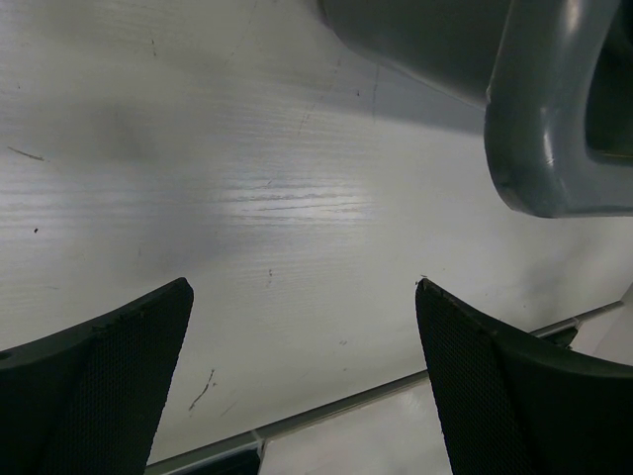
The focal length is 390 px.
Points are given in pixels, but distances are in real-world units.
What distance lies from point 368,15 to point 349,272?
0.187 metres

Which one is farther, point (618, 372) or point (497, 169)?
point (497, 169)

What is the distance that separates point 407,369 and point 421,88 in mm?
310

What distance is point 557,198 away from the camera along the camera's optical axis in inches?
3.51

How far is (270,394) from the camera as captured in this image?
32.8 cm

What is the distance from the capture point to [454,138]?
28.4 centimetres

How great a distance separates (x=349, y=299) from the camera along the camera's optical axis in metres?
0.316

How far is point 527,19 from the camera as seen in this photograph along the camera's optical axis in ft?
0.227

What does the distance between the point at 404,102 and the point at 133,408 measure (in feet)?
0.721

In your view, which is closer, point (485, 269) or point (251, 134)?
point (251, 134)

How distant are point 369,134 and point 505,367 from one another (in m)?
0.191

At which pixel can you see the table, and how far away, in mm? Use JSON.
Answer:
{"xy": [247, 197], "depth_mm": 222}

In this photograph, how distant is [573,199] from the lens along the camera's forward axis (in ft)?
0.304

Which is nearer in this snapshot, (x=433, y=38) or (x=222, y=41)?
(x=433, y=38)

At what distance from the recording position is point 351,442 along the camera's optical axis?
1.444 ft

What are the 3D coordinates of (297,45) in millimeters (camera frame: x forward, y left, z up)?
(193, 10, 98)

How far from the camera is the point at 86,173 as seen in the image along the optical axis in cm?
17.4

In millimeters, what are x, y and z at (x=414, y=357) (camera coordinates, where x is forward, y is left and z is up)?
(430, -109, -129)
